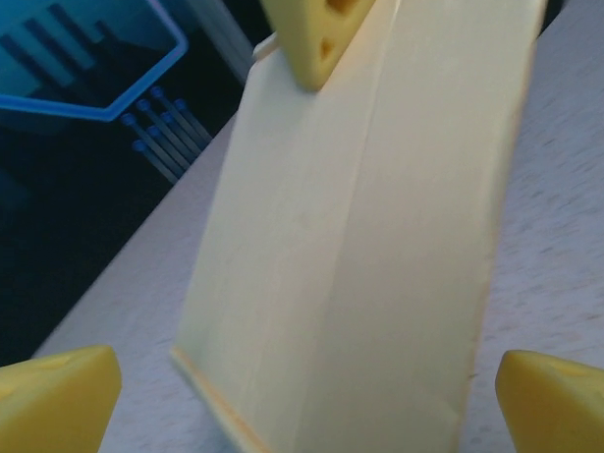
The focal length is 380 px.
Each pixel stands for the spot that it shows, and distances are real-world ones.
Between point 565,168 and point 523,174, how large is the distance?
24mm

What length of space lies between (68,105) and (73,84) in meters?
0.032

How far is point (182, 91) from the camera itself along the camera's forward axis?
674 mm

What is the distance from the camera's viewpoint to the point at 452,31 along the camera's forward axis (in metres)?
0.091

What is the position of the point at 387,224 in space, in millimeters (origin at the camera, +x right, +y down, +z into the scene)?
(20, 0, 91)

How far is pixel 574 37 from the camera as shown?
13.12 inches

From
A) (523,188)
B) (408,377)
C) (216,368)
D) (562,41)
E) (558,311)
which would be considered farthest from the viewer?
(562,41)

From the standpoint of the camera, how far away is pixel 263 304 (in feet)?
0.403

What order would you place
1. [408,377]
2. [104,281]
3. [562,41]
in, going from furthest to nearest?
[104,281] > [562,41] > [408,377]

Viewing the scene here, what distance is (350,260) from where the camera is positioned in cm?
9.8

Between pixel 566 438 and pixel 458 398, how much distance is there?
0.073 ft

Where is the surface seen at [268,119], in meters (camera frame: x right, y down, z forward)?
(-0.014, -0.043, 0.155)

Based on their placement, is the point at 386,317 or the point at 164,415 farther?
the point at 164,415

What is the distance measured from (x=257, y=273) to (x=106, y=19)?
2.069ft

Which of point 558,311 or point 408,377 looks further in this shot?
point 558,311

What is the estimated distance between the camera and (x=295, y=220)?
122 millimetres

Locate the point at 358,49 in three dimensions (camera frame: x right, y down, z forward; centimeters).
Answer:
(1.7, -5.3, 11.5)

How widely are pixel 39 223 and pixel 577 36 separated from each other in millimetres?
638

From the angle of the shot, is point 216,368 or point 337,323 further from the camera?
point 216,368

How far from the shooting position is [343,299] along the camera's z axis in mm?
96

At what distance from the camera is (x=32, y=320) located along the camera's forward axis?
0.496m

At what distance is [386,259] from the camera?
0.290ft

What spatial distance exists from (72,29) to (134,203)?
262 millimetres
